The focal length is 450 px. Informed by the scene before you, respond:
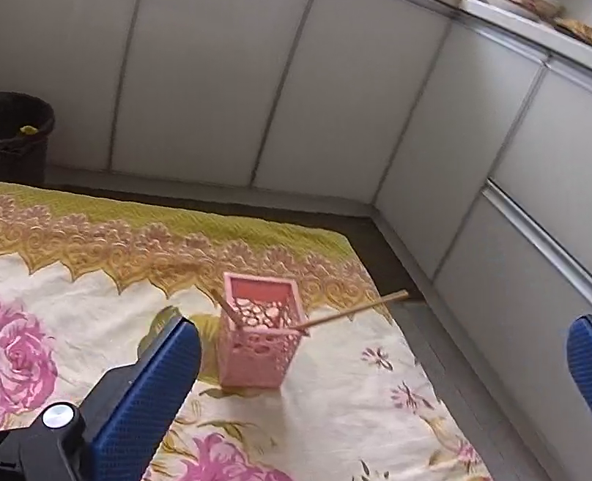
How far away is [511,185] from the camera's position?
90.1 centimetres

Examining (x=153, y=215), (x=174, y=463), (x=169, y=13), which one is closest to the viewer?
(x=174, y=463)

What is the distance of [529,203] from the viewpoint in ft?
2.783

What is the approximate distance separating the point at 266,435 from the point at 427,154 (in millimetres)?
956

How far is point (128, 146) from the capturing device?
1103 millimetres

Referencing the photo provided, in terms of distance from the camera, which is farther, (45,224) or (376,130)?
(376,130)

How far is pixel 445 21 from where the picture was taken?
109.1 centimetres

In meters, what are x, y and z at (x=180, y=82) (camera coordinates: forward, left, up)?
(1.036, 0.294, 0.374)

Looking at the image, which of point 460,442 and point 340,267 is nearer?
point 460,442

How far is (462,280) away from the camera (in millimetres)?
1039

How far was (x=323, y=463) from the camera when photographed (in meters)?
0.422

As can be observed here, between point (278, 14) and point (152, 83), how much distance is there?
348 millimetres

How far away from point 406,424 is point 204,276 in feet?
1.033

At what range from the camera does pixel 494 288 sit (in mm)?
936

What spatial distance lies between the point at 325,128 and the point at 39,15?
826 millimetres

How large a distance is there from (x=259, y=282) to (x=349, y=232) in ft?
3.137

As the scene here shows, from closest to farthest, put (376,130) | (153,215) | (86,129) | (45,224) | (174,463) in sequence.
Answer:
(174,463) < (45,224) < (153,215) < (86,129) < (376,130)

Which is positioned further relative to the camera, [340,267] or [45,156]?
[45,156]

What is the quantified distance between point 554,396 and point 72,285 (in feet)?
2.794

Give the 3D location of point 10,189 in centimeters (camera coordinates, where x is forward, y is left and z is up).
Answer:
(58.0, 43.6, 6.1)

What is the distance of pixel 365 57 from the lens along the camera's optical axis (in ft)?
3.653

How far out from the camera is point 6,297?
0.441 m

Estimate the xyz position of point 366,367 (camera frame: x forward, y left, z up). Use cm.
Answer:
(54.8, -8.4, -16.0)
